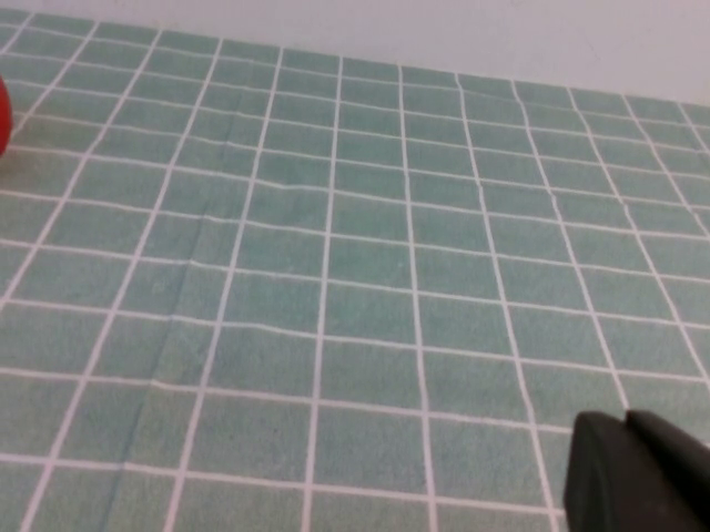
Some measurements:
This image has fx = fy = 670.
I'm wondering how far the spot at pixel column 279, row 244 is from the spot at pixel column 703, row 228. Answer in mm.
282 millimeters.
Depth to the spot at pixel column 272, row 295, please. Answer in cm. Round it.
34 centimeters.
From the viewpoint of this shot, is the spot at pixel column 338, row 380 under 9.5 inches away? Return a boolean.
False
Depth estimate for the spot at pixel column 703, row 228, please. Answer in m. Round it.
0.44 meters.
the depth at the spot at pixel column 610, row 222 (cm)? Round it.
44 centimeters.
